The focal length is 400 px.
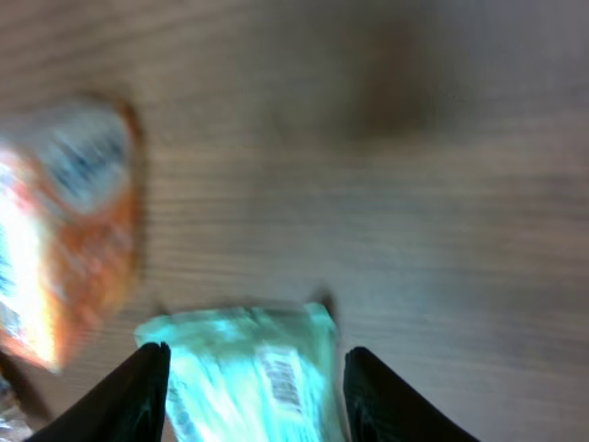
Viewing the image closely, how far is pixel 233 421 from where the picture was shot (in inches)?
6.70

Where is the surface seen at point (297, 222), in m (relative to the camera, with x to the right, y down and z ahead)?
(0.001, 0.001, 0.144)

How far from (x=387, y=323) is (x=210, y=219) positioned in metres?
0.079

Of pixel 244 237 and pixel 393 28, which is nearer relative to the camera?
pixel 393 28

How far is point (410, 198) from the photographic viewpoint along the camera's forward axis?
0.134 m

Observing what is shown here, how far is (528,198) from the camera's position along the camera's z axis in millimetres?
128

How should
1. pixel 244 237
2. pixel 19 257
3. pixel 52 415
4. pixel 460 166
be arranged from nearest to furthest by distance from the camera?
1. pixel 19 257
2. pixel 460 166
3. pixel 244 237
4. pixel 52 415

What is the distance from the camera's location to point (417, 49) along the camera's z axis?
115mm

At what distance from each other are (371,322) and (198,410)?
0.086 m

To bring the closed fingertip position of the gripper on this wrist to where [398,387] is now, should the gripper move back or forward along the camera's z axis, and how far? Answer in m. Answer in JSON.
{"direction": "back", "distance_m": 0.022}

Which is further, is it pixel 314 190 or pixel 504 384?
pixel 504 384

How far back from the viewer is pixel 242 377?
0.523 ft

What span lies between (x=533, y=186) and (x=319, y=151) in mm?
65

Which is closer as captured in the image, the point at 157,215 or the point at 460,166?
the point at 460,166

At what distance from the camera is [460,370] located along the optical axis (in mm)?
161

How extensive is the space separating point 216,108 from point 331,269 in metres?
0.071

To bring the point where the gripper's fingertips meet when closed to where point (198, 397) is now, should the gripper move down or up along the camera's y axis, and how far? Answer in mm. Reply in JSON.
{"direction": "down", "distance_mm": 42}

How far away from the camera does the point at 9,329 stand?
114mm

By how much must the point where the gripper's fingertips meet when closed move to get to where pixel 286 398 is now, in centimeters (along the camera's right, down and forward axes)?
(0.5, 3.6, 6.4)

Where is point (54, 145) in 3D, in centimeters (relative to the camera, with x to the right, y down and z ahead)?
(-6.4, -2.0, 10.1)

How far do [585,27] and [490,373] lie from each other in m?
0.120

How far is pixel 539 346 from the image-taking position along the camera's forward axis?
0.495 feet

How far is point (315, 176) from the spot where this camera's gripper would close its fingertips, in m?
0.066

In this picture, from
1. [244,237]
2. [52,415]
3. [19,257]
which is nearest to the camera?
[19,257]

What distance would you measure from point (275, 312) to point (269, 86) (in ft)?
0.291

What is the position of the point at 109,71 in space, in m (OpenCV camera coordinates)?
(-0.063, -0.051, 0.130)

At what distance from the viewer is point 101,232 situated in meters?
0.125
